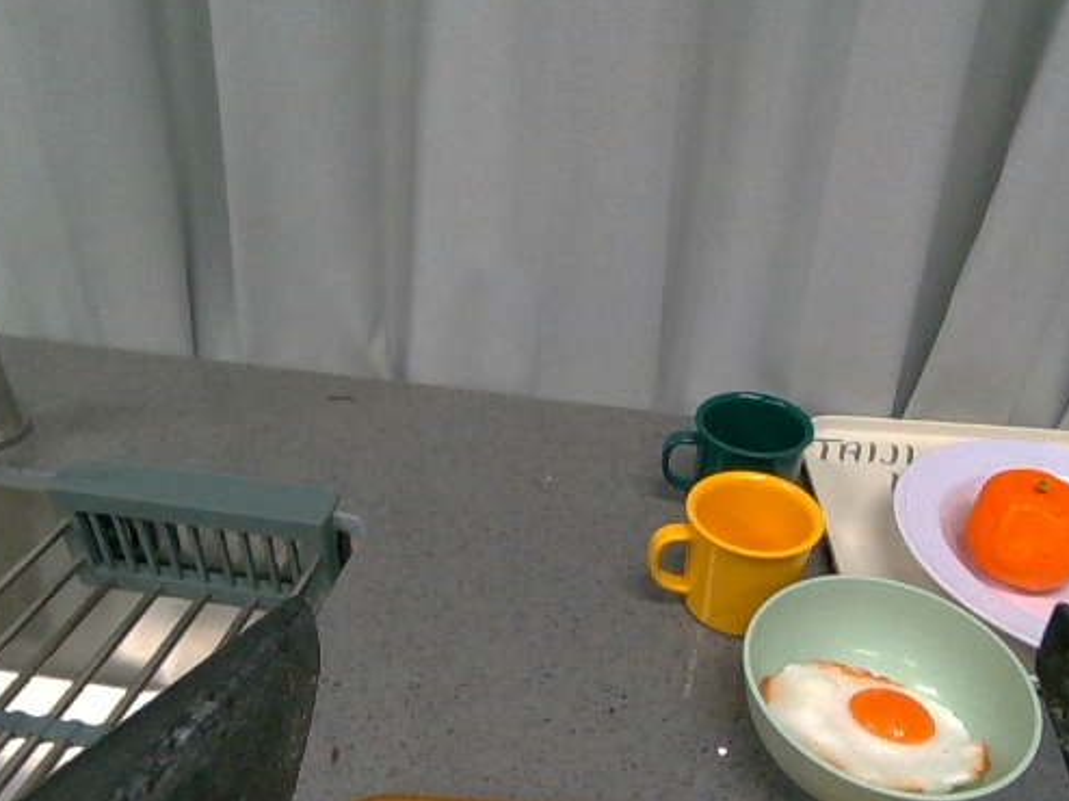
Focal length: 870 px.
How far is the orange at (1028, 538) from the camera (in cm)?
54.1
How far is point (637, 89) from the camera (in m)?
0.565
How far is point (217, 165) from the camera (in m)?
0.650
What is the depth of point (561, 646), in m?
0.479
